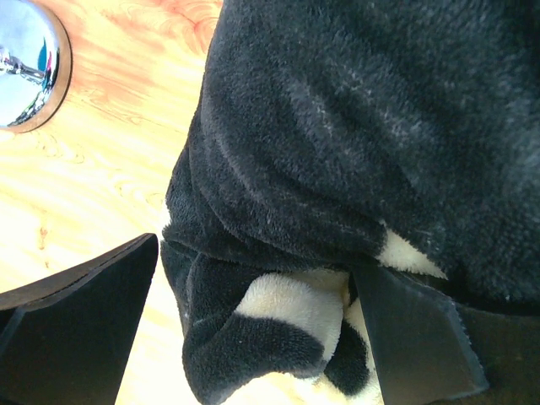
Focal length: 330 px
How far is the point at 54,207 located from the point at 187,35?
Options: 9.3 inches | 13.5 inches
9.3 inches
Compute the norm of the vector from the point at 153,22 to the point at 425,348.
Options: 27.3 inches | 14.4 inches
14.4 inches
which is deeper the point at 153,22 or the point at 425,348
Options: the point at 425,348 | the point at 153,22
the point at 153,22
